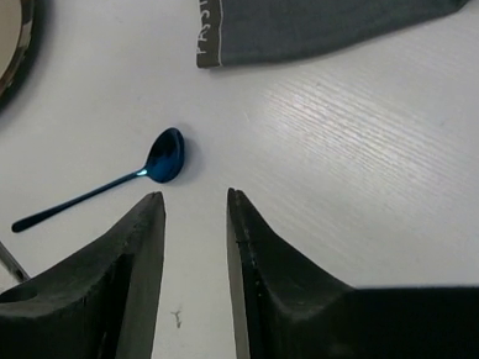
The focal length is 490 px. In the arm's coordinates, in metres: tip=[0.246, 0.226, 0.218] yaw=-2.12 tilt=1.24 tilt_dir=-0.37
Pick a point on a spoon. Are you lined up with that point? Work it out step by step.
Spoon: pixel (164, 164)
Going straight down, the gripper lands at: (348, 252)
Gap right in the image ≈ -0.129 m
Gap up in the image ≈ 0.073 m
Image right, in the arm's axes = (cos(yaw), sin(yaw)) = (cos(-2.12), sin(-2.12)) = (-0.522, -0.853)
Image up, in the arm's axes = (-sin(yaw), cos(yaw)) = (0.853, -0.522)
Move = gap right × image right + gap up × image up = -0.129 × (-0.522, -0.853) + 0.073 × (0.853, -0.522) = (0.130, 0.072) m
New position = tip + move = (0.246, 0.226) + (0.130, 0.072) = (0.376, 0.298) m
Length of the move = √(0.130² + 0.072²) = 0.149 m
Lined up (within 0.02 m)? 0.149 ≥ 0.02, so no
